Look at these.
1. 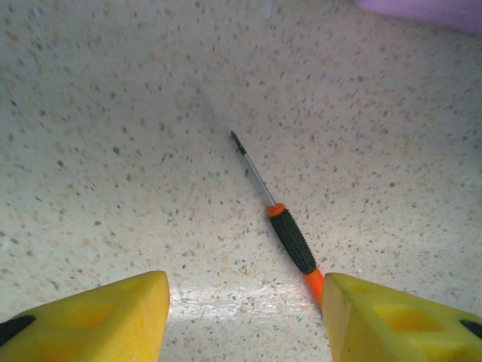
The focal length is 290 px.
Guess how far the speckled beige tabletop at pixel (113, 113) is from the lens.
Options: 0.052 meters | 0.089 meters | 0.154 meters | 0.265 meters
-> 0.154 meters
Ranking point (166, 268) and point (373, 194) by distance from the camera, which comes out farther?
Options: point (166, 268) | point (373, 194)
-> point (373, 194)
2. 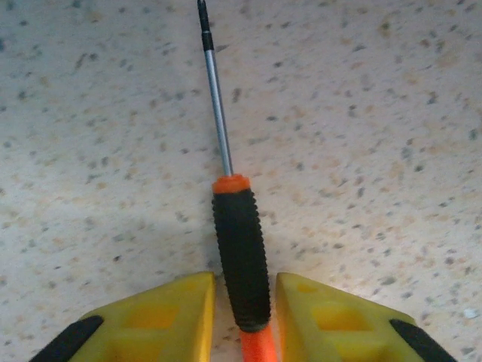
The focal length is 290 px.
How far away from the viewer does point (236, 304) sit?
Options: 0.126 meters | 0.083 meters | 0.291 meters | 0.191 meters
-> 0.083 meters
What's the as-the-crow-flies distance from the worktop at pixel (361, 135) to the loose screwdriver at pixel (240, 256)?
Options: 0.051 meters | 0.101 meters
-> 0.051 meters
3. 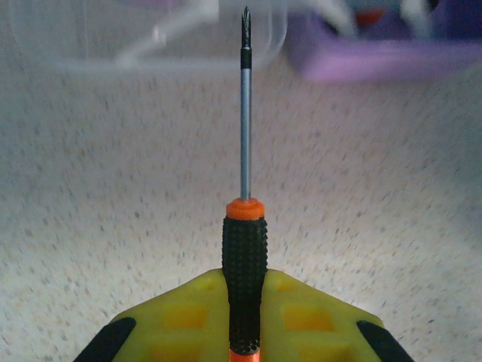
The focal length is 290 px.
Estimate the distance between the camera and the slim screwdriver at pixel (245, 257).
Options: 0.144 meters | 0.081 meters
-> 0.081 meters
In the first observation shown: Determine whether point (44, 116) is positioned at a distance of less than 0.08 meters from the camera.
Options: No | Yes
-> No
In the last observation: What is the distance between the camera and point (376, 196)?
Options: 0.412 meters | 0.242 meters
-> 0.242 meters
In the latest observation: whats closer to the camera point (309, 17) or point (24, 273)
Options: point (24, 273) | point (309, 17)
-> point (309, 17)
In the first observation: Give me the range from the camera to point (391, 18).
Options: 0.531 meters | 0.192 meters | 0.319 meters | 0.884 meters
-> 0.192 meters
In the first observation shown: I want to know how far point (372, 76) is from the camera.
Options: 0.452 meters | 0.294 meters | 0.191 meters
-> 0.191 meters
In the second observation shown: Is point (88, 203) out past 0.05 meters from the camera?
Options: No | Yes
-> Yes
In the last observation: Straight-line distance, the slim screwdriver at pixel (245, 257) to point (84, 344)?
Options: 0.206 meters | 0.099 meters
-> 0.206 meters
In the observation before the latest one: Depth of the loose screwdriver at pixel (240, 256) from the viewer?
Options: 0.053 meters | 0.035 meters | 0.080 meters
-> 0.080 meters
